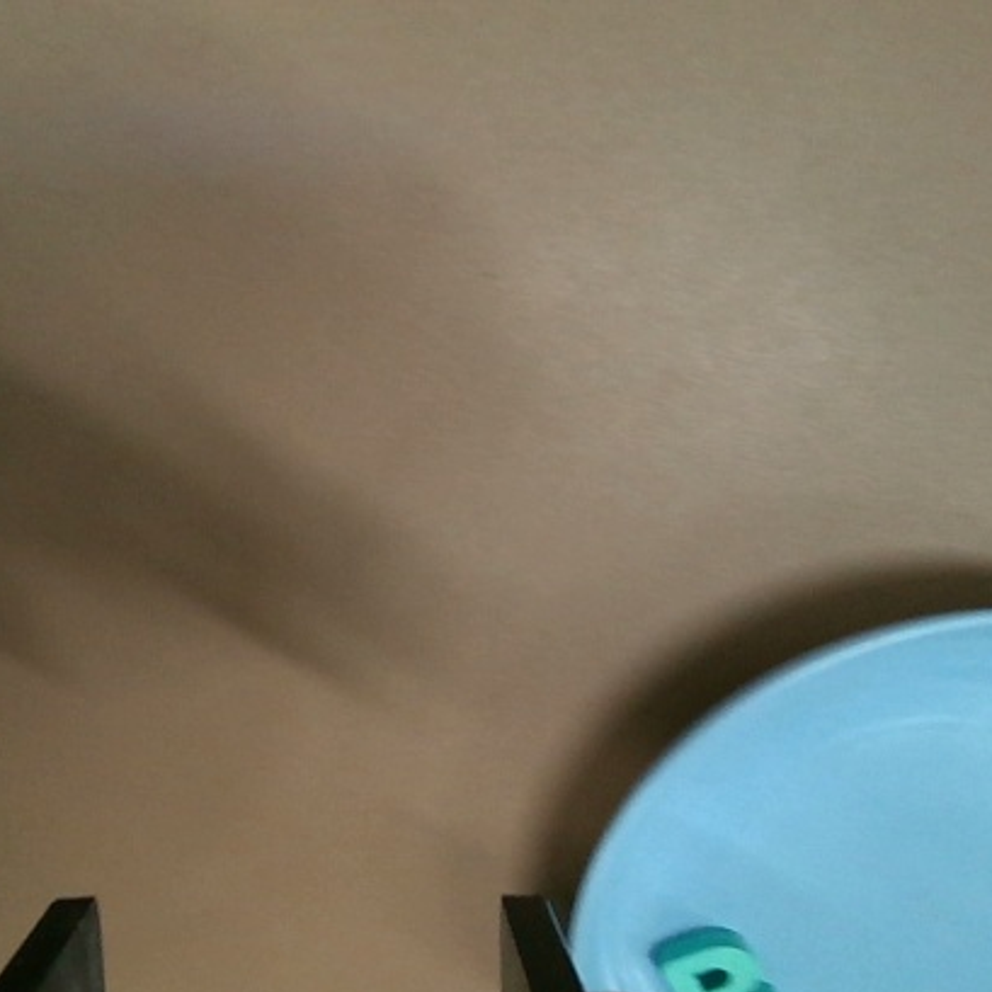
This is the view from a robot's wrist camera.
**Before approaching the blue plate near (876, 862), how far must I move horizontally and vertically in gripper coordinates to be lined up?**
Right by 15.0 centimeters, down by 2.4 centimeters.

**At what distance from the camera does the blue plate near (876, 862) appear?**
25.0 centimeters.

